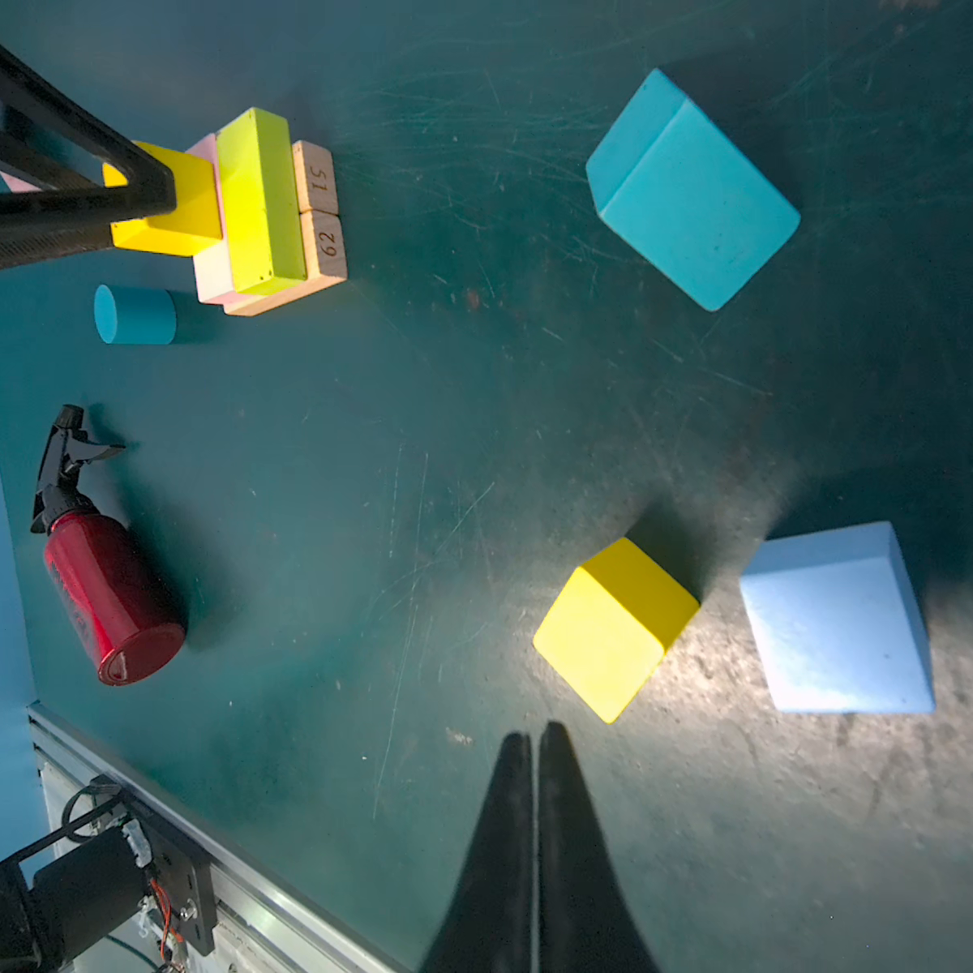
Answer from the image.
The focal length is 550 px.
- Camera-to-yellow wooden cube near (253, 139) range? No need to be exact.
- In this image, the depth of the yellow wooden cube near (253, 139) is roughly 21 cm.
- Camera-to-pale-blue cube near (832, 606) range? No need to be exact.
- The camera is separated from the pale-blue cube near (832, 606) by 11 cm.
- What's the yellow wooden cube near (253, 139)'s width? No need to be exact.
- From the image, the width of the yellow wooden cube near (253, 139) is estimated at 3 cm.
- How far is the yellow wooden cube near (253, 139) located from the pale-blue cube near (832, 606)? No need to be exact.
- The distance separating the yellow wooden cube near (253, 139) and the pale-blue cube near (832, 606) is roughly 24 cm.
